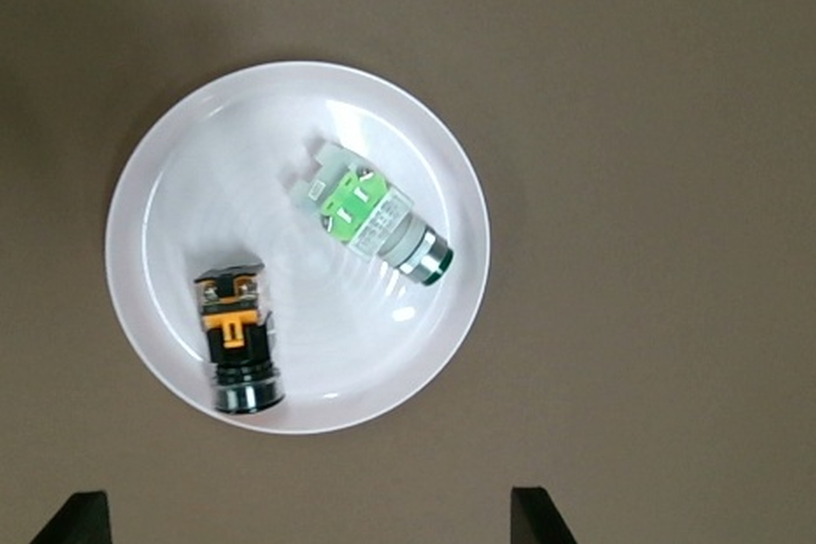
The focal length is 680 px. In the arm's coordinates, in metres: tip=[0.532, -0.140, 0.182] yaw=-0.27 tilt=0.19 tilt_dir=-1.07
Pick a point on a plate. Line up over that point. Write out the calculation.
Plate: at (364, 337)
Going straight down, the gripper lands at: (281, 282)
Gap right in the picture ≈ 0.041 m
Gap up in the picture ≈ -0.032 m
Picture right, in the arm's axes = (cos(yaw), sin(yaw)) = (cos(-0.27), sin(-0.27)) = (0.964, -0.267)
Picture up, in the arm's axes = (-sin(yaw), cos(yaw)) = (0.267, 0.964)
Move = gap right × picture right + gap up × picture up = 0.041 × (0.964, -0.267) + (-0.032) × (0.267, 0.964) = (0.031, -0.042) m
New position = tip + move = (0.532, -0.140) + (0.031, -0.042) = (0.563, -0.182) m
Distance to move = √(0.031² + (-0.042)²) = 0.052 m
Lined up to begin with (within 0.02 m)? 0.052 ≥ 0.02, so no
